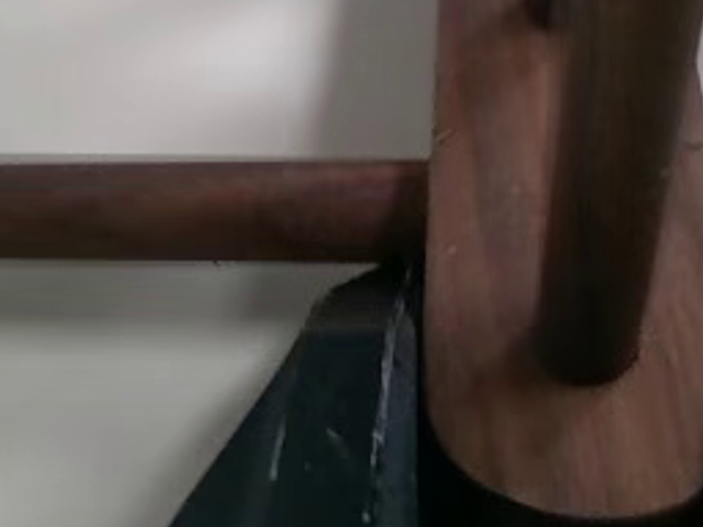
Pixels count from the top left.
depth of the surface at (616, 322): 7.2 centimetres
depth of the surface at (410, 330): 8.2 centimetres
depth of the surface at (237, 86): 12.9 centimetres
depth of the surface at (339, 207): 9.5 centimetres
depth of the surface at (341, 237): 9.5 centimetres
